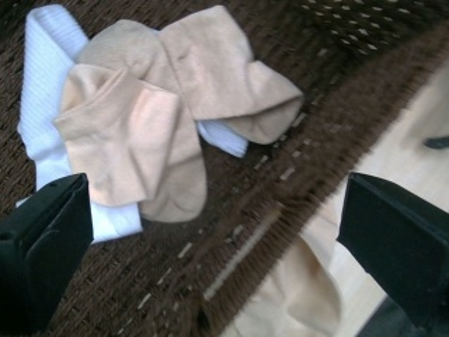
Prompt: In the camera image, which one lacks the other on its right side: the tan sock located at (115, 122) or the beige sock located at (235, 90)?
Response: the beige sock

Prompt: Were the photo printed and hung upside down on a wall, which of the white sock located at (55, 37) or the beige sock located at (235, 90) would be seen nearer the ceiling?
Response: the beige sock

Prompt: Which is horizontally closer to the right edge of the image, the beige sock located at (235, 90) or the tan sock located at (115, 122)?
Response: the beige sock

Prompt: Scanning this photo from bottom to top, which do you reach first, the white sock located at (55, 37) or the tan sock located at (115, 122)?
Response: the tan sock

